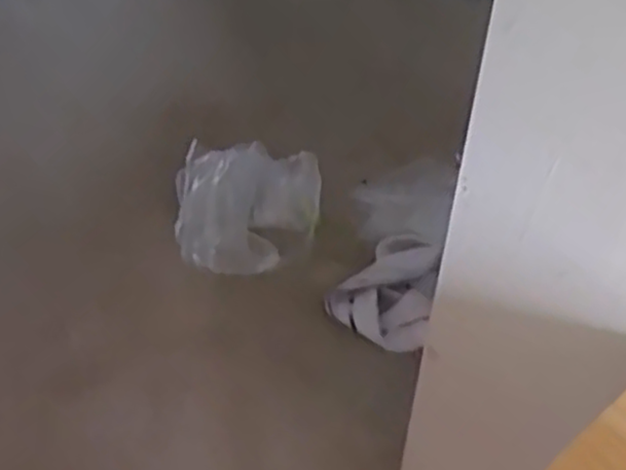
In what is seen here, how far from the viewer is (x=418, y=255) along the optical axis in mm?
1604

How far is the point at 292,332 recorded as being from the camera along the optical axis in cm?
157.5

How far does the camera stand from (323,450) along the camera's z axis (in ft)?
4.890

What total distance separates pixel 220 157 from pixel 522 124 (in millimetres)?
850

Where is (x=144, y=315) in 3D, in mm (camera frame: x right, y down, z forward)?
(-342, 163, 1591)

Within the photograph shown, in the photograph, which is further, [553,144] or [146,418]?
[146,418]

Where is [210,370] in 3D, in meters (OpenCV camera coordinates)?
(-0.207, 0.274, 1.577)

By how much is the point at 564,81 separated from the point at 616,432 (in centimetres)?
31.5

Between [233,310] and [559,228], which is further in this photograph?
[233,310]

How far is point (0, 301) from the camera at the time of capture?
1.639 m

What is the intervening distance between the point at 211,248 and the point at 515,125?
899 millimetres

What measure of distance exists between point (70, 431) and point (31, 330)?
0.226m

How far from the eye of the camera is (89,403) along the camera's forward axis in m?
1.610

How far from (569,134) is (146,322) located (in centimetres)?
105.4

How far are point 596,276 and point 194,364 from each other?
38.86 inches

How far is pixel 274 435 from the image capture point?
5.019 feet

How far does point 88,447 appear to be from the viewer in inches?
61.96

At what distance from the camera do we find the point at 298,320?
62.26 inches

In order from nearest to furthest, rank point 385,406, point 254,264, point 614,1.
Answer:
point 614,1 < point 385,406 < point 254,264

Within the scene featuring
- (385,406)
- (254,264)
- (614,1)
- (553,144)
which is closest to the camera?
(614,1)

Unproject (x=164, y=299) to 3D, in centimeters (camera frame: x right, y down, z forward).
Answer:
(-30.1, 13.2, 159.6)

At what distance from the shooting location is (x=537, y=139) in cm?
77.2

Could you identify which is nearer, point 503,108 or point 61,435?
point 503,108
